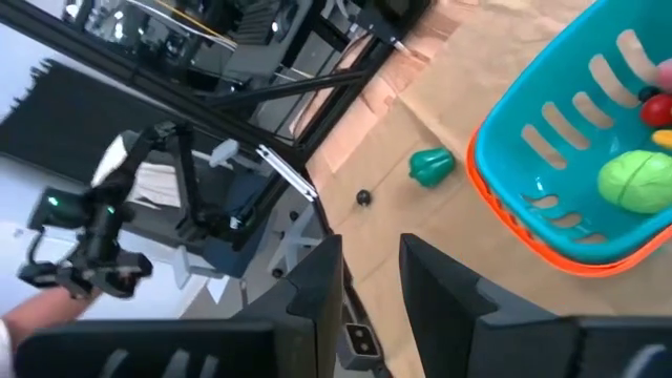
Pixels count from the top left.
Operator: does the gripper need to shift left to line up with the teal basket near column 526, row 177
1. Yes
2. No
Robot: 2.
Operator: What advance is still needed to bring the fingertips level with the teal basket?
1. 42.5cm
2. 150.1cm
3. 79.9cm
4. 22.7cm
Robot: 4.
